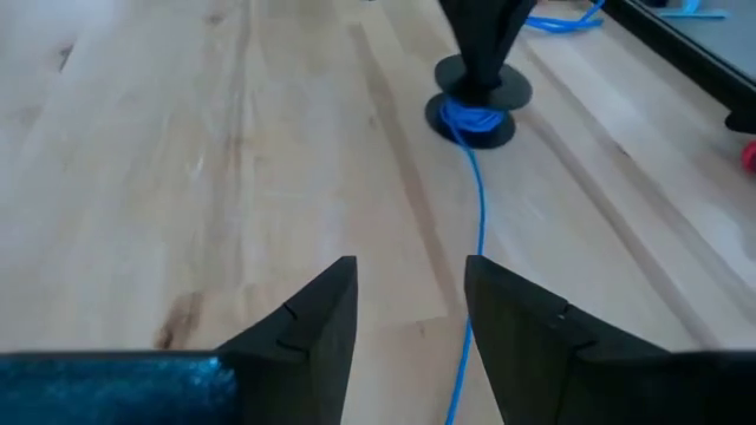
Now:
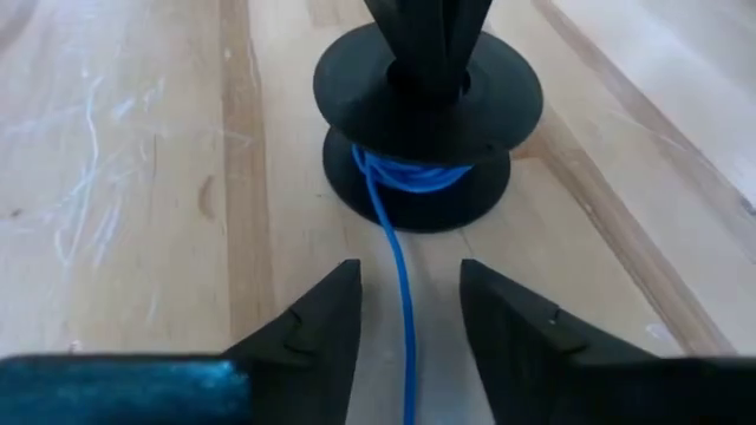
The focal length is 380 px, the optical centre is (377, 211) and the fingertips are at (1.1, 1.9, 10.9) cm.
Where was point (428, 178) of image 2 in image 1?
[481, 125]
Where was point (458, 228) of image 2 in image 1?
[496, 148]
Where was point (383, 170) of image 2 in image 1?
[459, 120]
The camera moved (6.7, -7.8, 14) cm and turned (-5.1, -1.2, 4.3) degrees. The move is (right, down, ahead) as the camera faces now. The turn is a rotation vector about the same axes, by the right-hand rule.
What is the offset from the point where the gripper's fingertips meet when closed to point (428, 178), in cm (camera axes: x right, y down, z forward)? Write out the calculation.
Same point in image 1: (481, 125)
Lens distortion: small
Corrected for the turn = (481, 125) rotated by (5.1, 1.2, -4.3) degrees = (484, 80)
Parallax in y = 80 − 178 = -98 px
Pixels from centre = 80 − 211 = -131 px
Depth = (focal length × move down − pixels from centre × move ahead) / parallax = (380 × (-7.8) − (-131) × 14) / (-98) = (-2964 − (-1834)) / (-98) = -1130 / (-98) = 11.5 cm
Right of the camera = (x − centre x) × depth / focal length = (428 − 377) × 11.5 / 380 = 1.5 cm
Down from the camera = (y − centre y) × depth / focal length = (178 − 211) × 11.5 / 380 = -1.0 cm
Offset = (right, down, depth) − fingertips = (1.5, -1.0, 11.5) − (1.1, 1.9, 10.9) = (0.4, -2.9, 0.6) cm
Is that point where the fingertips would close? no
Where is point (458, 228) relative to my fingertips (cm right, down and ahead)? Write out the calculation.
Same point in image 1: (496, 148)
Lens distortion: small
Corrected for the turn = (496, 148) rotated by (5.1, 1.2, -4.3) degrees = (501, 103)
Parallax in y = 103 − 228 = -125 px
Pixels from centre = 103 − 211 = -108 px
Depth = (focal length × move down − pixels from centre × move ahead) / parallax = (380 × (-7.8) − (-108) × 14) / (-125) = (-2964 − (-1512)) / (-125) = -1452 / (-125) = 11.6 cm
Right of the camera = (x − centre x) × depth / focal length = (458 − 377) × 11.6 / 380 = 2.5 cm
Down from the camera = (y − centre y) × depth / focal length = (228 − 211) × 11.6 / 380 = 0.5 cm
Offset = (right, down, depth) − fingertips = (2.5, 0.5, 11.6) − (1.1, 1.9, 10.9) = (1.4, -1.4, 0.7) cm
Is that point where the fingertips would close? maybe
